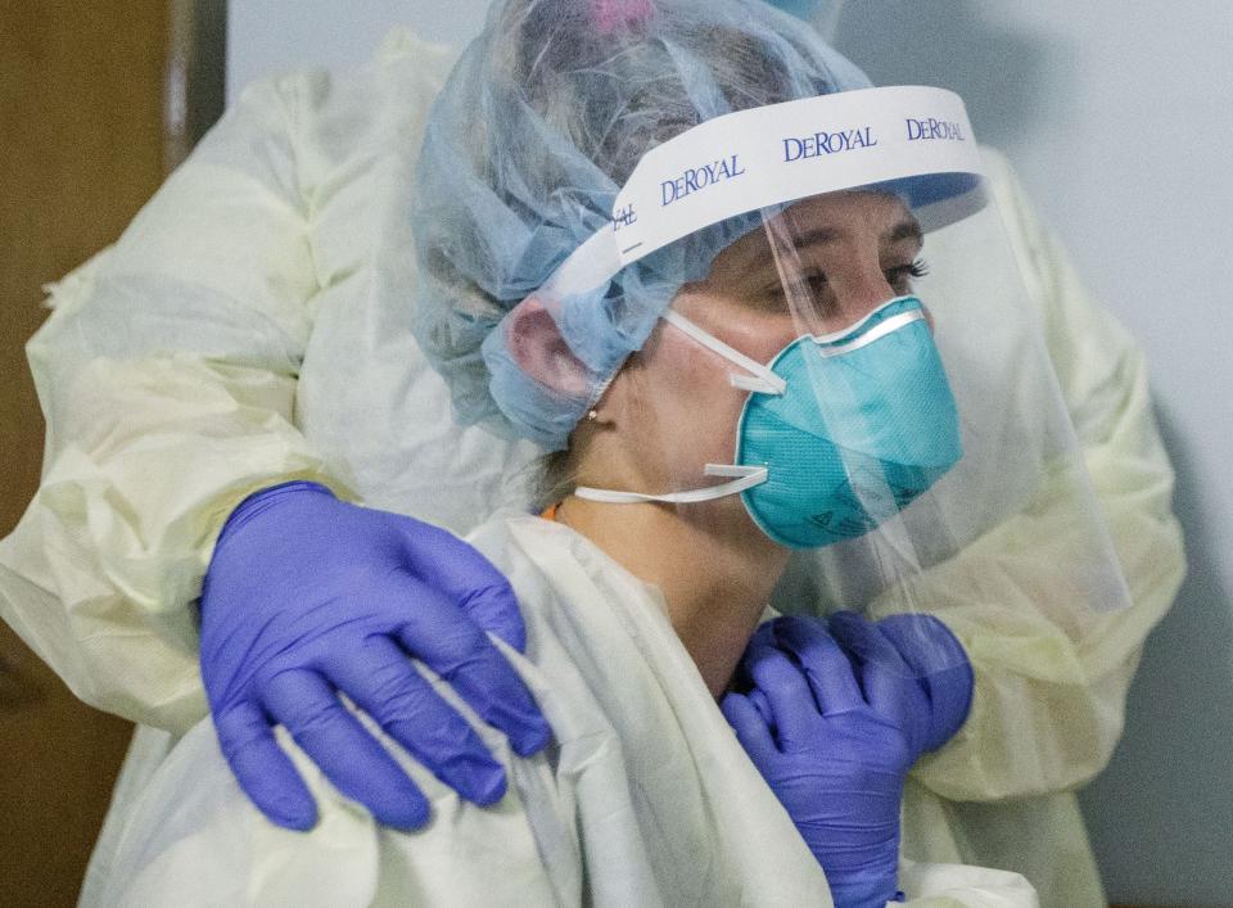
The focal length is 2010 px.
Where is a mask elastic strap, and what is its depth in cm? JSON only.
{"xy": [690, 495], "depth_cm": 98.8}
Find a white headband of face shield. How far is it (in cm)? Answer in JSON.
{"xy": [785, 171], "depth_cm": 92.7}
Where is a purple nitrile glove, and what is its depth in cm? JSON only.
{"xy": [361, 646], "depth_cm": 88.2}
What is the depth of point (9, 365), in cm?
143.3
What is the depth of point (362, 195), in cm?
122.7
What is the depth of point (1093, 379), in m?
1.195
